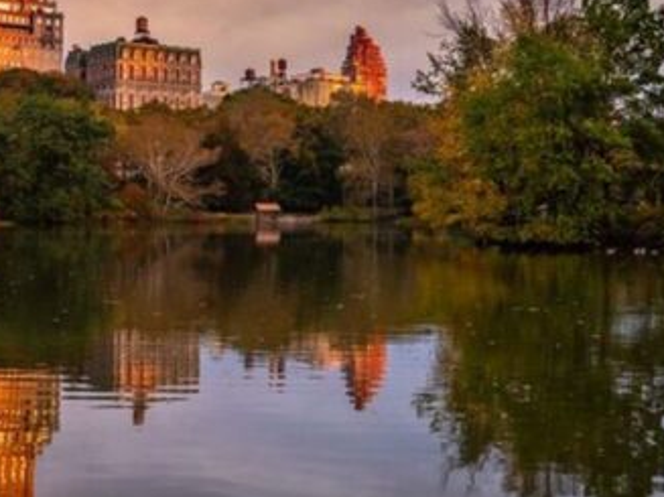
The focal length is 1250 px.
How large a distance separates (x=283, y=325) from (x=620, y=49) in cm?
2881

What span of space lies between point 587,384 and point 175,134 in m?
66.7

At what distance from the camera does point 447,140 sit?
47800 mm

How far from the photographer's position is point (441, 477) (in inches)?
322

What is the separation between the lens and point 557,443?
915cm

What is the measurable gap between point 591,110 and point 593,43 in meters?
3.02

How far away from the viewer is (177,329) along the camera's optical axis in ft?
54.3

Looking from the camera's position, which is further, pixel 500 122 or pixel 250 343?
pixel 500 122

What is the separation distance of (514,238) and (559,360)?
2966cm

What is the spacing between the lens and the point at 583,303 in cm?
2067

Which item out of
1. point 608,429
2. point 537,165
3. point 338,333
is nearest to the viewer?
point 608,429

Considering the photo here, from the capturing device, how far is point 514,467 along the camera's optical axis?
842cm

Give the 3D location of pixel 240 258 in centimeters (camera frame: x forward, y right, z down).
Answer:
(3584, -263, 29)

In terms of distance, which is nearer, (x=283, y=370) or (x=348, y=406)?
(x=348, y=406)

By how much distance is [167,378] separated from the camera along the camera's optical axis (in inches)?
483

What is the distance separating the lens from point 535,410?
1044 centimetres

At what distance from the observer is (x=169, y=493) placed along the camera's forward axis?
7.69 meters

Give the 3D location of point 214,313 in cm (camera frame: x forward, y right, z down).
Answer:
(1885, -178, 98)

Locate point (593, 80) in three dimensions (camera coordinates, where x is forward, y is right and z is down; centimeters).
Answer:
(4091, 855, -551)

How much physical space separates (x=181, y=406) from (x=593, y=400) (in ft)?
11.7

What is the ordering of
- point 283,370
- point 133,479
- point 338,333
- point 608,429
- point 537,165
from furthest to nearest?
1. point 537,165
2. point 338,333
3. point 283,370
4. point 608,429
5. point 133,479

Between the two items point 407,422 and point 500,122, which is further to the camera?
point 500,122

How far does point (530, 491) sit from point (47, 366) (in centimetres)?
652
